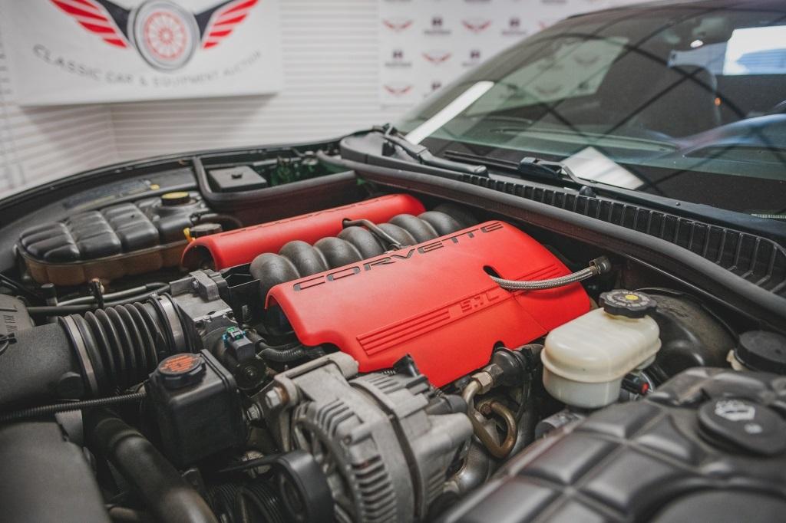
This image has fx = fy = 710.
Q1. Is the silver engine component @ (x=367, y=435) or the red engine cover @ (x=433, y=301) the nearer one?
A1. the silver engine component

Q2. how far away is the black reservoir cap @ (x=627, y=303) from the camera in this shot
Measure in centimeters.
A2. 88.7 cm

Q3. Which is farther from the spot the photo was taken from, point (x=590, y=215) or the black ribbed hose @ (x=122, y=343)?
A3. point (x=590, y=215)

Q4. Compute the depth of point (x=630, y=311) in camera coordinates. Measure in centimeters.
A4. 87.4 cm

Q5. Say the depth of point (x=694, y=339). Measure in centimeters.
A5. 88.5 cm

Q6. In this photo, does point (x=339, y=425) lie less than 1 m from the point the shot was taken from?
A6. yes

